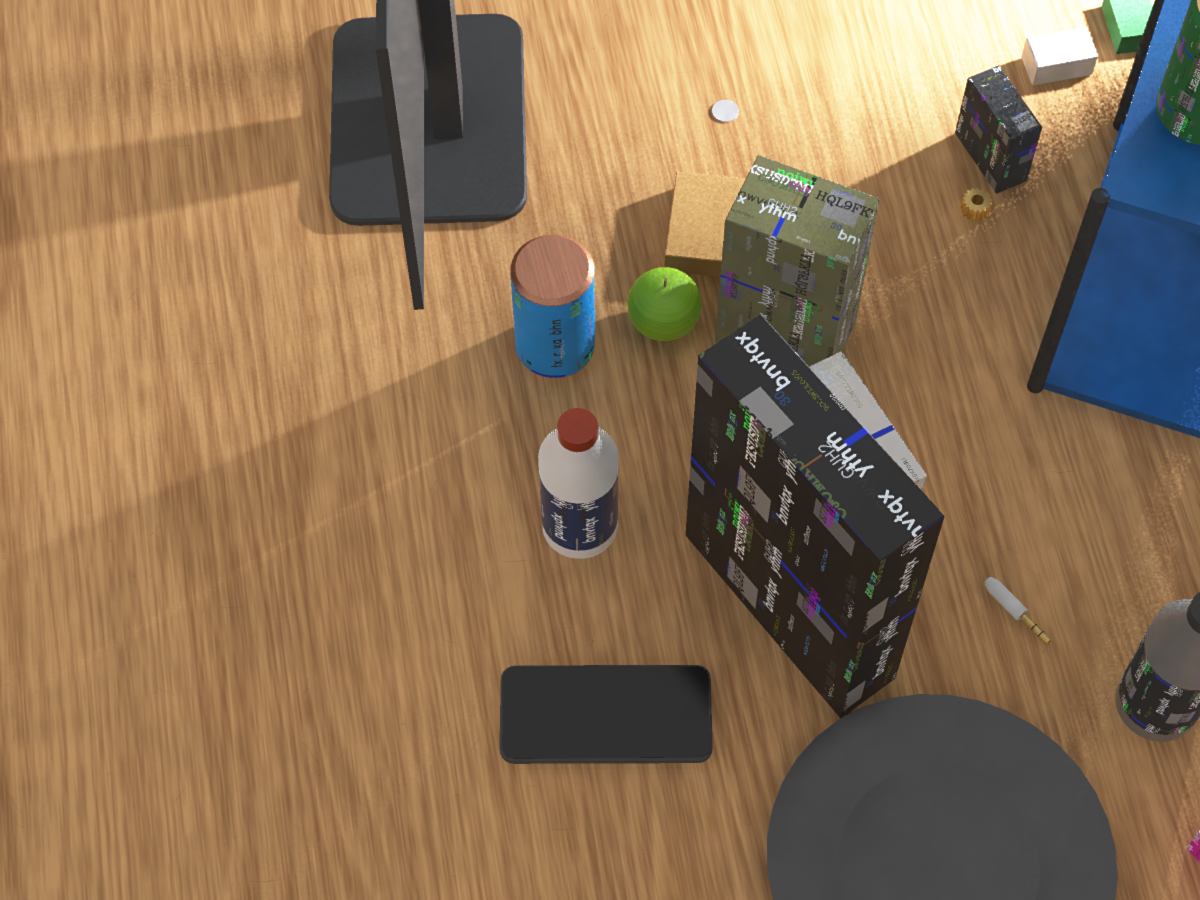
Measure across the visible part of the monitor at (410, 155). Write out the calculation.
Real span ~ 16.9 cm
Opposite edges: (330, 155), (525, 155)
Span in pixels = 525 - 330 = 195 px
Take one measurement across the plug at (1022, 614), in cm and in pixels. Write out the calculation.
Real span ~ 6.8 cm
Opposite edges: (987, 579), (1050, 642)
Span in pixels = sqrt((1050 - 987)**2 + (642 - 579)**2) = 89 px
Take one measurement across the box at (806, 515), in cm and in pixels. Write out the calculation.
Real span ~ 24.6 cm
Opposite edges: (696, 385), (907, 635)
Span in pixels = sqrt((907 - 696)**2 + (635 - 385)**2) = 327 px
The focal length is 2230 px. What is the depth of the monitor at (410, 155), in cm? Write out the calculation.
Depth = focal length * real span / span in pixels = 2230 * 16.9 / 195 = 193.3 cm
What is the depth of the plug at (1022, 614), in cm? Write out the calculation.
Depth = focal length * real span / span in pixels = 2230 * 6.8 / 89 = 170.4 cm
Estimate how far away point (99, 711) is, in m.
1.708
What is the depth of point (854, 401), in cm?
174.4
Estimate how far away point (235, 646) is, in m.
1.733
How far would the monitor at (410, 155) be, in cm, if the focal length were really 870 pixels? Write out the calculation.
Depth = focal length * real span / span in pixels = 870 * 16.9 / 195 = 75.4 cm
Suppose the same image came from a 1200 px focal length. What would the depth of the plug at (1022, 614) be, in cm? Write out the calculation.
Depth = focal length * real span / span in pixels = 1200 * 6.8 / 89 = 91.7 cm
